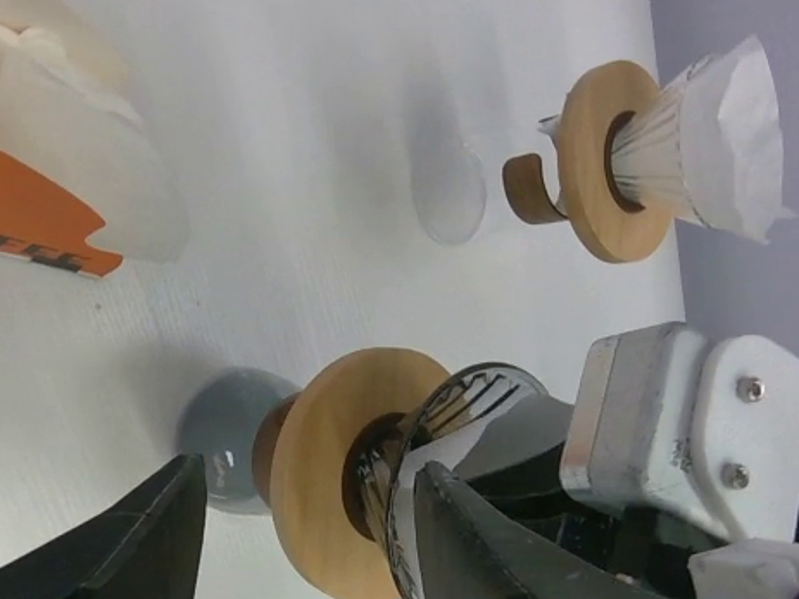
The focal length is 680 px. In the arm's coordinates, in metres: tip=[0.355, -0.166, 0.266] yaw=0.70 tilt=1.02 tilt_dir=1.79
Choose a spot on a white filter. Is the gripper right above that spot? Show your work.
White filter: pixel (701, 156)
Going straight down, the gripper lands at: (30, 424)
Gap right in the image ≈ 0.275 m
Gap up in the image ≈ 0.134 m
Image right, in the arm's axes = (cos(yaw), sin(yaw)) = (cos(0.70), sin(0.70)) = (0.765, 0.644)
Image up, in the arm's axes = (-sin(yaw), cos(yaw)) = (-0.644, 0.765)
Move = gap right × image right + gap up × image up = 0.275 × (0.765, 0.644) + 0.134 × (-0.644, 0.765) = (0.124, 0.280) m
New position = tip + move = (0.355, -0.166) + (0.124, 0.280) = (0.479, 0.114) m
Length of the move = √(0.124² + 0.280²) = 0.306 m
Lined up (within 0.02 m)? 0.306 ≥ 0.02, so no
